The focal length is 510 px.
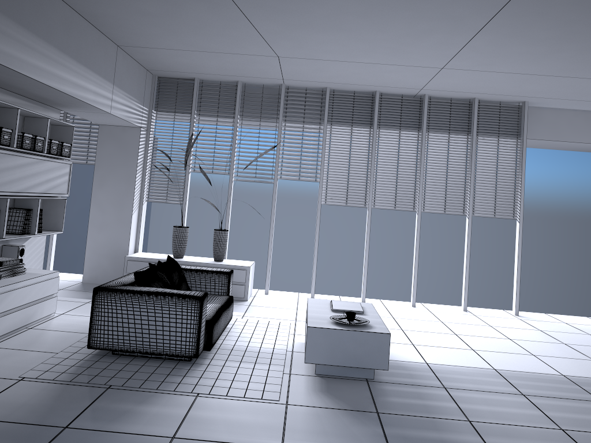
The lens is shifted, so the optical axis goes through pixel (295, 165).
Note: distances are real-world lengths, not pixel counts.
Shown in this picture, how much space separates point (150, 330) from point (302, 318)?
2.34 meters

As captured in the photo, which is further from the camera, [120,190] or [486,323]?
[120,190]

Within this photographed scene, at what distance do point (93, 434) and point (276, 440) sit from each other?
3.28ft

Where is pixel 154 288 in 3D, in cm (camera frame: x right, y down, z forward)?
(-115, 101, 416)

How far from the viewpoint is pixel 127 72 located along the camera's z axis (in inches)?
257

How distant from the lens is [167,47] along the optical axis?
19.8ft

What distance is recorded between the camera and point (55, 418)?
2923mm

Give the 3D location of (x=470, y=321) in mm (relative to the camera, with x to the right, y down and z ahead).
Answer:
(2229, 2001, 6495)

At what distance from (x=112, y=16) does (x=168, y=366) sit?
3382 mm

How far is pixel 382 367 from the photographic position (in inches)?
154

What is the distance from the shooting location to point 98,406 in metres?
3.12

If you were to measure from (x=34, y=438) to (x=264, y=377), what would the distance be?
1.65m

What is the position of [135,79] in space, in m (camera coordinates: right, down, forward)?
(-2.15, -1.15, 6.82)

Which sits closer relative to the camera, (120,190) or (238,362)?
(238,362)

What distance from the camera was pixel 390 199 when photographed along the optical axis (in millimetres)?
7421

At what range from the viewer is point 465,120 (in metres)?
7.49

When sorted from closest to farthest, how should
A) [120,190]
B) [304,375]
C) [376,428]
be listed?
[376,428] → [304,375] → [120,190]

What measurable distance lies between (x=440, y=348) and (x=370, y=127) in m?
3.60

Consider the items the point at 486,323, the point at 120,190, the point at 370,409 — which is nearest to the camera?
the point at 370,409

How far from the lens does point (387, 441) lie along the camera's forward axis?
117 inches

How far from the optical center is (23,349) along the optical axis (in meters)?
4.07

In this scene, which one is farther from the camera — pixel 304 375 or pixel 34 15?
pixel 34 15

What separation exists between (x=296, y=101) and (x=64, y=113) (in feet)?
11.3
